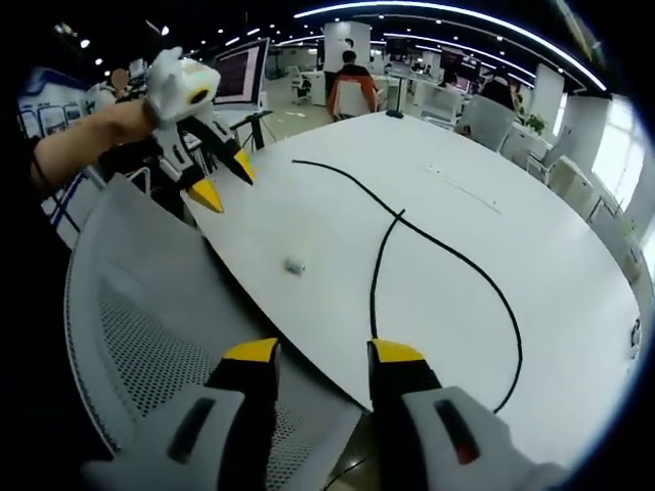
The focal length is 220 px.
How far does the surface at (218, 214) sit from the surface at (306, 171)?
9.9 inches.

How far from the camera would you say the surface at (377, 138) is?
27.9 inches.

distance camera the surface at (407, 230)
15.9 inches.

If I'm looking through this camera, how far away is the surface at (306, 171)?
21.5 inches.

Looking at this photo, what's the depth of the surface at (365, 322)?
11.3 inches.

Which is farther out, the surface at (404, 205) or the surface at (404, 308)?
The surface at (404, 205).

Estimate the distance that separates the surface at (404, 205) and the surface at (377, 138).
15.8 inches.

